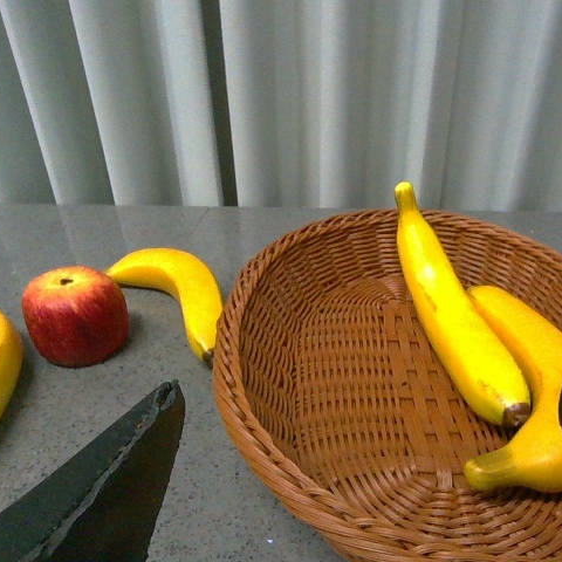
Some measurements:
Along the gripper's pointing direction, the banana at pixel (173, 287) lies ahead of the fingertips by 27.1 cm.
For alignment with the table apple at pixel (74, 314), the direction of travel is left.
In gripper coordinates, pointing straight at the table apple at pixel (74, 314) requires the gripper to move down.
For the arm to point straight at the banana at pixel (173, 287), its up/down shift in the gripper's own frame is 13.2 cm down.
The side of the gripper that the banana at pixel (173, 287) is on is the left.
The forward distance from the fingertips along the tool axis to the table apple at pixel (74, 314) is 19.4 cm.
